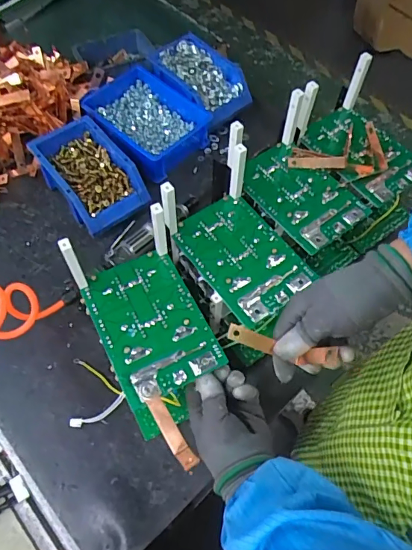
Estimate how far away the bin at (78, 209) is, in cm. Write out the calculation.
Opposite edges: (59, 128), (122, 221)
Physical size ~ 18.2 cm
Size in the image = sqrt((122 - 59)**2 + (221 - 128)**2) = 112 px
Focal length ~ 430 px
Depth = focal length * physical size / size in the image = 430 * 18.2 / 112 = 69.9 cm
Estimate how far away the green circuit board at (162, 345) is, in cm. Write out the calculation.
Opposite edges: (115, 265), (186, 419)
Physical size ~ 18.6 cm
Size in the image = sqrt((186 - 115)**2 + (419 - 265)**2) = 170 px
Depth = focal length * physical size / size in the image = 430 * 18.6 / 170 = 47.0 cm
